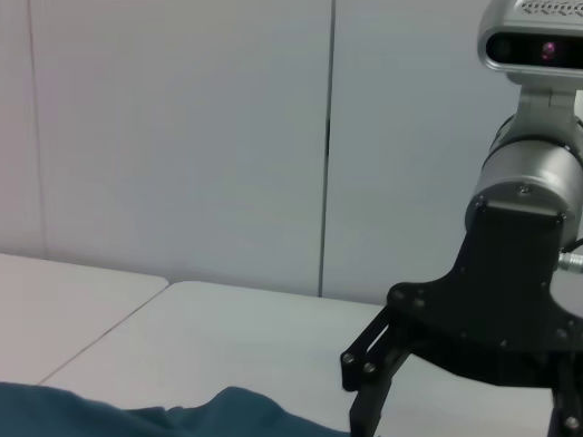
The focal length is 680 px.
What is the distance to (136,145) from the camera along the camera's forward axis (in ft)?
2.910

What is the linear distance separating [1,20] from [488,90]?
2.022ft

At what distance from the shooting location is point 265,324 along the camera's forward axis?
2.511ft

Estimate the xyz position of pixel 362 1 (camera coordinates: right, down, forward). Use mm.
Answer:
(81, -245, 776)

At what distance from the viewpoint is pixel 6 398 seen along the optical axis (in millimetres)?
570

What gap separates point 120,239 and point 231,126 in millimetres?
225

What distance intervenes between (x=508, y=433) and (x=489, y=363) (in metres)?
0.282

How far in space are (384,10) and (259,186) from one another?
0.257 metres

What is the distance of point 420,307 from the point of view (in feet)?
1.090

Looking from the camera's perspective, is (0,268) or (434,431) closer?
(434,431)

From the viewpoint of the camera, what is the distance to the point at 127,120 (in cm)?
88.2

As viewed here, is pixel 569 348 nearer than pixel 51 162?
Yes

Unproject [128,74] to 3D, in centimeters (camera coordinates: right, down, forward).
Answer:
(-20.5, -18.2, 86.7)

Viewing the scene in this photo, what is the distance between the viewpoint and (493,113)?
30.26 inches

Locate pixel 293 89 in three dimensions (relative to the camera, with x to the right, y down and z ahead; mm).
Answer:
(3, -155, 819)

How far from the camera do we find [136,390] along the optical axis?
0.609 m

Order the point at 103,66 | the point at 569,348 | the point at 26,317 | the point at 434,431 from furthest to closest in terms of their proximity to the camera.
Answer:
the point at 103,66
the point at 26,317
the point at 434,431
the point at 569,348

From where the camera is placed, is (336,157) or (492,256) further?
(336,157)

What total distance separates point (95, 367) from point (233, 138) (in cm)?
33.5

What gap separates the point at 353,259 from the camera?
85.0cm

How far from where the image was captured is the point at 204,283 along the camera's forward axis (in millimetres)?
886

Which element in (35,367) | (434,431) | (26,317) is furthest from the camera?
(26,317)

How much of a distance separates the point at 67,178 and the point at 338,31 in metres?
0.413
